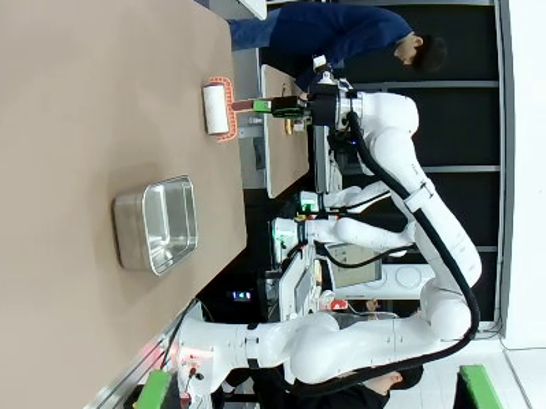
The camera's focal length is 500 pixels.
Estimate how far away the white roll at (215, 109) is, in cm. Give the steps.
Actual size ≈ 10.4 cm
Opposite edges: (213, 85), (218, 133)
Apparent size = √((218 - 213)² + (133 - 85)²) = 48 px
Distance from the camera = focal length · actual size / apparent size = 500 · 10.4 / 48 = 108.3 cm
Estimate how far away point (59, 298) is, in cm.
51.7
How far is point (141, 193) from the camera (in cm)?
63.2
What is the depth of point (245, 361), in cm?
119.2
